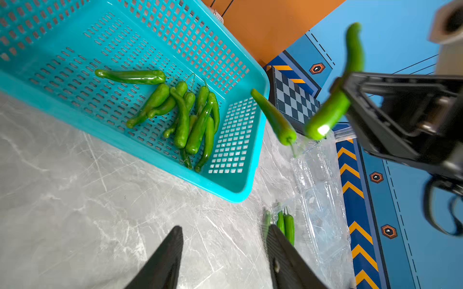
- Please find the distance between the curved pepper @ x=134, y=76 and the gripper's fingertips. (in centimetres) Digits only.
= 26.8
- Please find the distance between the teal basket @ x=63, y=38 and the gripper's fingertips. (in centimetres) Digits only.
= 32.8
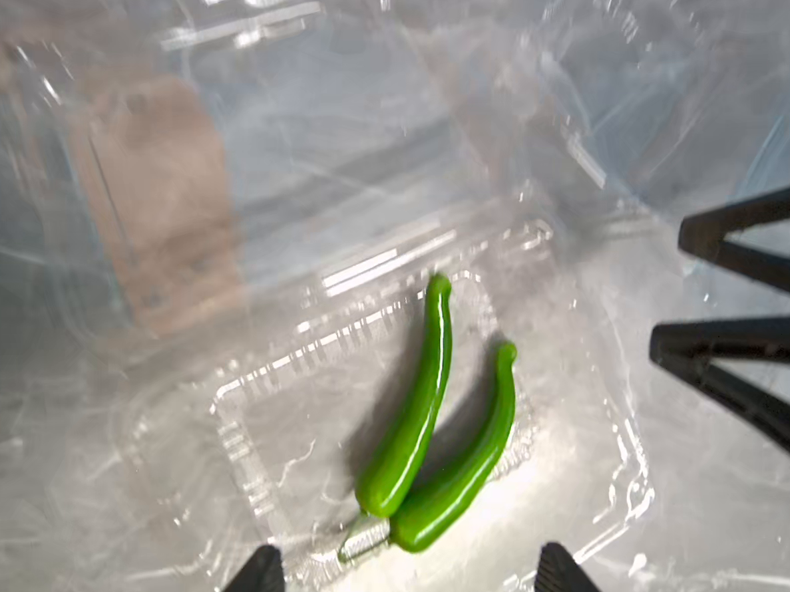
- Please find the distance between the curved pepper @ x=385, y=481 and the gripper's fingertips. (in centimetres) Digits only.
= 9.9
